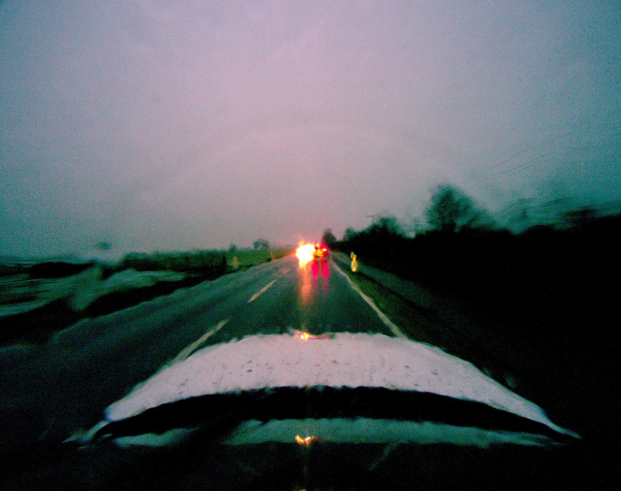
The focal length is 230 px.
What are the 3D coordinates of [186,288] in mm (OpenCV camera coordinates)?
(-5359, 1839, 9682)

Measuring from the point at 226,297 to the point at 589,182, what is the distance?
31.8 feet

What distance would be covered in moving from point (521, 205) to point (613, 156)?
2997 mm

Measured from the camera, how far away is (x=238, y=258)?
17.7m

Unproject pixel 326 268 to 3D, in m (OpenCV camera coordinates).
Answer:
(1.23, 2.54, 24.42)

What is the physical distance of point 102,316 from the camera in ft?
20.4

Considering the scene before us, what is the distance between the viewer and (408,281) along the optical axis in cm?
1093

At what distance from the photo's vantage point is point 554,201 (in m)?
5.70

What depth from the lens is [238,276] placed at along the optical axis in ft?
58.2

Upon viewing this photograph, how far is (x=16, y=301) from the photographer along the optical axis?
12.2 metres

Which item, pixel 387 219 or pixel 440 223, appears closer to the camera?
pixel 440 223

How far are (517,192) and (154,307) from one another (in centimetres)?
1185

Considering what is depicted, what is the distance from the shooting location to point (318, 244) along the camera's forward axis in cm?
2455

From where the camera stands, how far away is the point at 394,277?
12152 mm

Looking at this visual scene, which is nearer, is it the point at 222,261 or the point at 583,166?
the point at 583,166

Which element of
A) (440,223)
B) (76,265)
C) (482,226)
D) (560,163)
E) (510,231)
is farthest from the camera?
(76,265)

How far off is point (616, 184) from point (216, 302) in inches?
393

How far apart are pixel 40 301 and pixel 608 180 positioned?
22.2m

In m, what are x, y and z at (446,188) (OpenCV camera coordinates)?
(9.66, -4.06, 17.05)

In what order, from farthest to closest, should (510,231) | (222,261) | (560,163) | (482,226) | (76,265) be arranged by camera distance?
1. (76,265)
2. (222,261)
3. (482,226)
4. (510,231)
5. (560,163)

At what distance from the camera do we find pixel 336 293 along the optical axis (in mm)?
7500

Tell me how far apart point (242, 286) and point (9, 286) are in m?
25.9

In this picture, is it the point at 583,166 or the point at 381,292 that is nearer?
the point at 583,166
